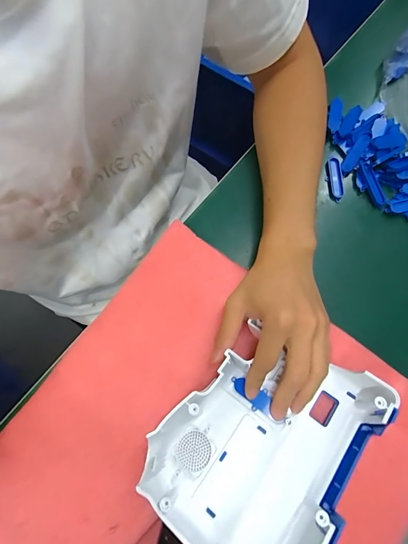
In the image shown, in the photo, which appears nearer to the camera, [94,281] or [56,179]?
[56,179]

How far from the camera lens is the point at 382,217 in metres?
0.34

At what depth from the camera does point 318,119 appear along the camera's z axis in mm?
309

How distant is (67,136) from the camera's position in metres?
0.21

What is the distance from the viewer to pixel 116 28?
0.21 meters

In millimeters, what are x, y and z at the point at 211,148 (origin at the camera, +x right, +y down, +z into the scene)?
(21, -340, 814)

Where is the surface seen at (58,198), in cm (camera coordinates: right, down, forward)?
(-13.1, -6.6, 26.6)

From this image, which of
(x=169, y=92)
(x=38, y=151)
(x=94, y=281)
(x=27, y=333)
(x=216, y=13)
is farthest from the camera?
(x=27, y=333)

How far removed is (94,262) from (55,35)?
266mm

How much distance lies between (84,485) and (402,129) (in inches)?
20.41

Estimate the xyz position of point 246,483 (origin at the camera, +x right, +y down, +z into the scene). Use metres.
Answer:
(0.036, 0.177, 0.248)

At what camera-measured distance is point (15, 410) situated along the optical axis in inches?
11.30

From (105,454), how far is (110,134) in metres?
0.30

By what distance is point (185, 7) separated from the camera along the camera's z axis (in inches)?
8.82

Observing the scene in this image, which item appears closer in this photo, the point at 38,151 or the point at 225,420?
the point at 38,151

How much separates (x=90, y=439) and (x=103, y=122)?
0.29 m

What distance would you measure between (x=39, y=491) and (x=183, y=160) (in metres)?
0.39

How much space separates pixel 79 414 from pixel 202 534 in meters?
0.15

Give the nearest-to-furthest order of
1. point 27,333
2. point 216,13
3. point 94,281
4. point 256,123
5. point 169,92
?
point 216,13
point 169,92
point 256,123
point 94,281
point 27,333

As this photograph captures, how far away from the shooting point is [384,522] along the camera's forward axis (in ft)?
0.83

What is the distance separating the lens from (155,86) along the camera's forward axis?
27.0 cm

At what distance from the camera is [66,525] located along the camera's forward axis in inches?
10.14

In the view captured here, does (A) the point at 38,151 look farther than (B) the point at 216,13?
No
